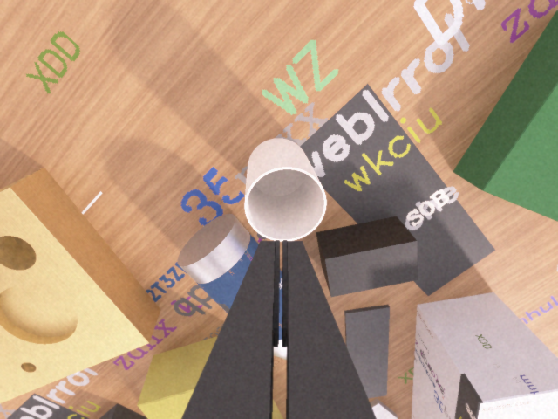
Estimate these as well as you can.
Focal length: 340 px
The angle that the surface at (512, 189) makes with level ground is 0 deg.
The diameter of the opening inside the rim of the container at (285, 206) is 3.6 centimeters.
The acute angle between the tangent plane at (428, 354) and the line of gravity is 0 deg.
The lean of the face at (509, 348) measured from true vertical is 0 deg.
